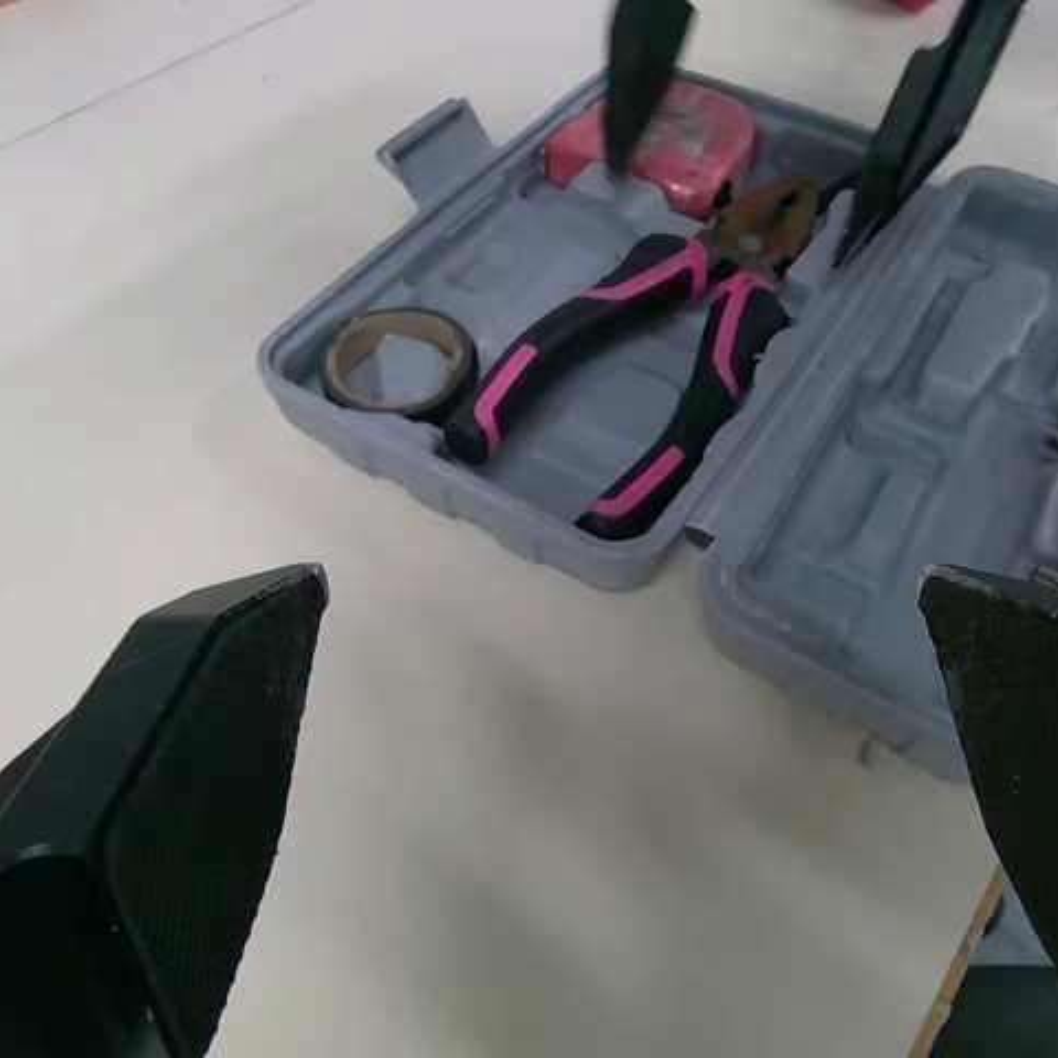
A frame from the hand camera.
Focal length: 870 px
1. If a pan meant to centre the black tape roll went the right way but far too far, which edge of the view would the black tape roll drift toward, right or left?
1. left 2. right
2. right
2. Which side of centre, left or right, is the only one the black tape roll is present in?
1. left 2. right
1. left
